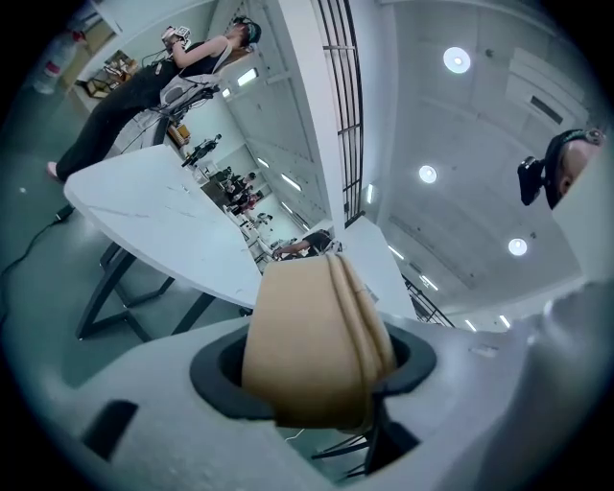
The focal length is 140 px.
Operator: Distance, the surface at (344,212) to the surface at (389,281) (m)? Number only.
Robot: 2.59
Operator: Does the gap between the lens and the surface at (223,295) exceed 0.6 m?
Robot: no
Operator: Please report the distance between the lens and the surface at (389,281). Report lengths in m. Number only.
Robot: 3.91
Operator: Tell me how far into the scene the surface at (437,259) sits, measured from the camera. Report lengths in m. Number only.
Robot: 5.56
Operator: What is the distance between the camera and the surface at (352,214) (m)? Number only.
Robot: 5.16
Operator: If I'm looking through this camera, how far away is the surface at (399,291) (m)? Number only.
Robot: 3.70
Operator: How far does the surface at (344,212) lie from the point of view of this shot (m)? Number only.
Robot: 4.70
